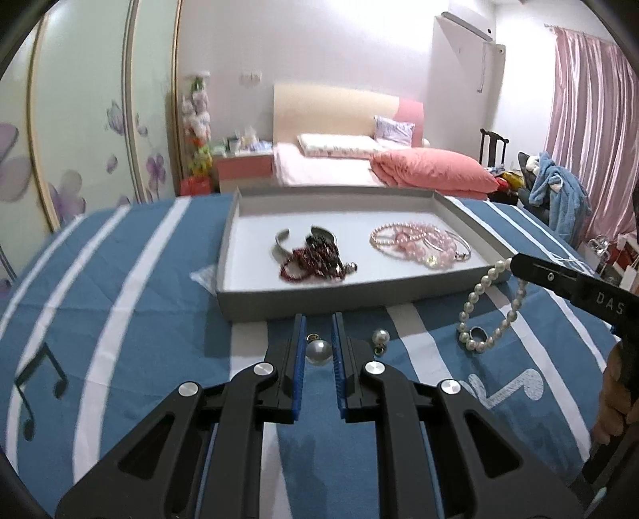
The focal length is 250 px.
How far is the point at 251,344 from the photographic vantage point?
0.567 ft

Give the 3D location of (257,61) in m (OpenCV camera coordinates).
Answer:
(-0.532, -1.712, 1.576)

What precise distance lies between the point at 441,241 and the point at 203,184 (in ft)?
6.315

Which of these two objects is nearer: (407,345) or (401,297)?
(407,345)

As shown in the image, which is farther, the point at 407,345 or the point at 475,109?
the point at 475,109

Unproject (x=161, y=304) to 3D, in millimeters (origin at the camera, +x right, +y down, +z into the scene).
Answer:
(-145, 42, 192)

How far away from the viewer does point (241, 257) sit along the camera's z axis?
0.836 ft

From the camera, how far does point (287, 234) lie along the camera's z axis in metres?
0.289

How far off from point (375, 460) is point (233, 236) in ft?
0.845

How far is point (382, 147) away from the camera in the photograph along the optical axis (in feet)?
6.083

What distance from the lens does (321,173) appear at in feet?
4.797

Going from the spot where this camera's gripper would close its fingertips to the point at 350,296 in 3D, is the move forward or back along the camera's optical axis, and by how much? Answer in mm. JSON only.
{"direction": "forward", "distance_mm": 61}

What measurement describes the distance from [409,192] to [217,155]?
1.837 metres

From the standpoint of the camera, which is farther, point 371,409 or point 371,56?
point 371,56

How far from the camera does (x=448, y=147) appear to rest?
7.907ft

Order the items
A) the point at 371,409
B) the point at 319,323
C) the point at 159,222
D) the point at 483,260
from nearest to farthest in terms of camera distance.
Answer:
the point at 371,409
the point at 319,323
the point at 483,260
the point at 159,222

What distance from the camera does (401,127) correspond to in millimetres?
2031

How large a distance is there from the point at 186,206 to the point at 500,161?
3082mm

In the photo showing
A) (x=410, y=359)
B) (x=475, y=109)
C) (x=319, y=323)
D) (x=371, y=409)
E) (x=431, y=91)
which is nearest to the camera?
(x=371, y=409)

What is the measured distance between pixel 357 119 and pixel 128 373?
238.7cm

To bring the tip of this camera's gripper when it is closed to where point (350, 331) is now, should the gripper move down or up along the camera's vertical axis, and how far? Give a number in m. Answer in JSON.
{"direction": "down", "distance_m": 0.023}

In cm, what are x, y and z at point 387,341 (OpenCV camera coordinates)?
(5.2, 6.2, 17.5)

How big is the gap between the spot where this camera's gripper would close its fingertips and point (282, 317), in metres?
0.070

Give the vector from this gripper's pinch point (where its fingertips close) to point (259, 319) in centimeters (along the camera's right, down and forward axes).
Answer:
(-4.7, 1.4, 5.9)

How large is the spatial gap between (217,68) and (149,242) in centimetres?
215.9

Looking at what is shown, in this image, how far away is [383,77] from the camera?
1.850 m

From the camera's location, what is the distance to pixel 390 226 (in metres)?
0.311
